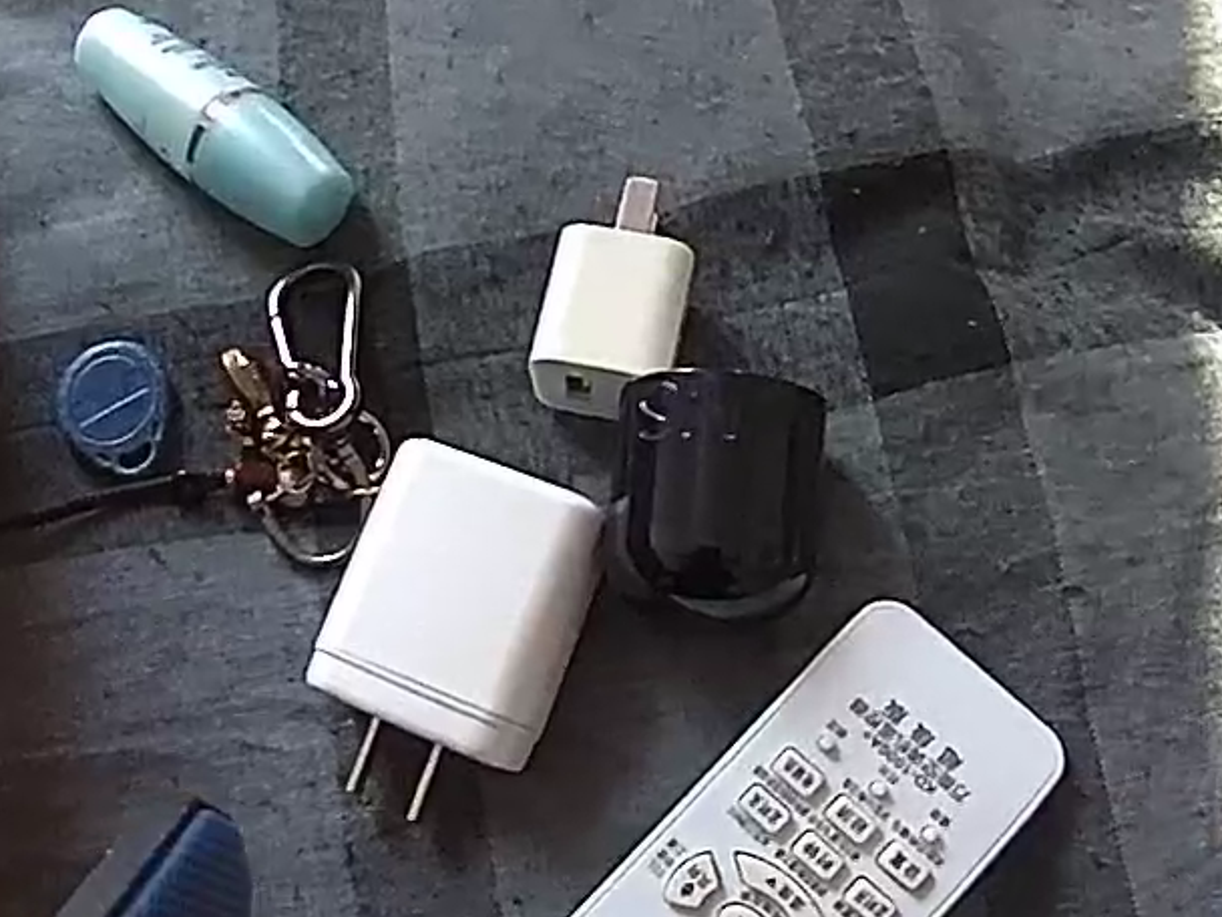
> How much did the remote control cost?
I can't tell the remote's price from a photo.
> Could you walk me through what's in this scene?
A number of small everyday items are spread over a dark grey checked cloth. There are two white plug adapters, a white remote control, a glossy black object, a pale teal tube, a blue tag and a bunch of metal clips and rings. Part of something dark blue and ridged shows at the bottom left edge.
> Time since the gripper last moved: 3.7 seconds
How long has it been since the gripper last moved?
It has been 3.7 seconds since the gripper last moved.
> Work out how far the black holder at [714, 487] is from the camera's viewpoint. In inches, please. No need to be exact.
8 inches.
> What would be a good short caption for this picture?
Chargers, a remote and small items on dark cloth
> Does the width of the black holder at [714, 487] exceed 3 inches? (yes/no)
No.
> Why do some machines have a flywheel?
A flywheel stores rotational energy, which helps keep the machine's speed steady.
